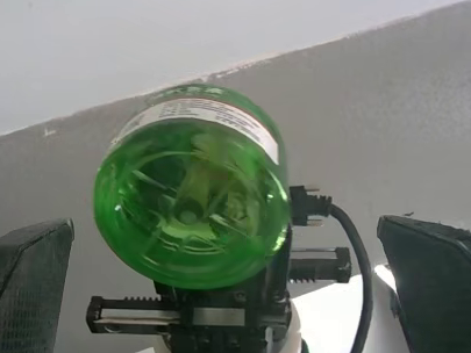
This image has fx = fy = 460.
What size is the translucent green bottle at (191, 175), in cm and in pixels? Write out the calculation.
Actual size ≈ 6.0 cm
Edges: (191, 85), (191, 288)
Size in the image = 288 - 85 = 203 px
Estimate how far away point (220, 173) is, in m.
0.119
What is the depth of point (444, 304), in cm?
7.8
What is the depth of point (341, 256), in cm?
18.5
